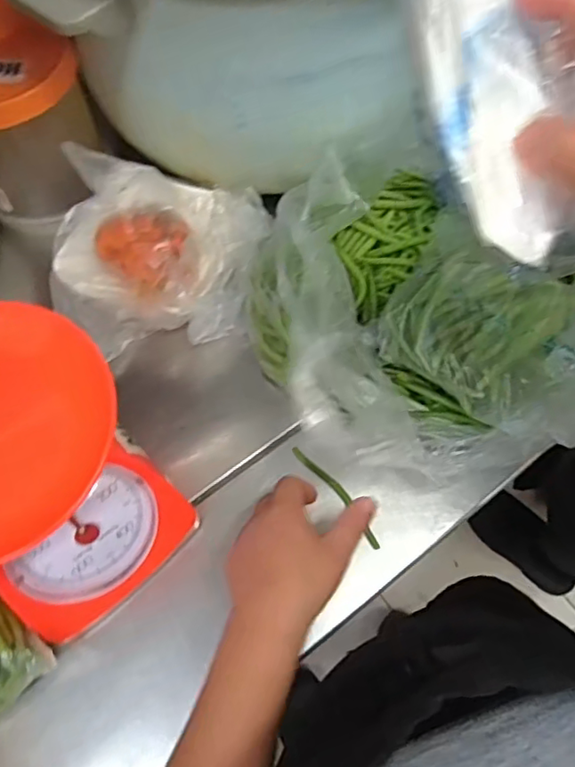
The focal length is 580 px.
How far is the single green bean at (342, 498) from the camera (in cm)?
47.4
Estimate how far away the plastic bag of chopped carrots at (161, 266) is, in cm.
52.6
